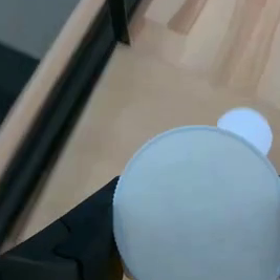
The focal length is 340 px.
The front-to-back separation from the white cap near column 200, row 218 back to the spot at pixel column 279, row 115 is 13.8 cm.
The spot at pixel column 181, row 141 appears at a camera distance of 8.6 cm.
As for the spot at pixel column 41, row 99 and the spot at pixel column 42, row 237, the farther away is the spot at pixel column 41, row 99.
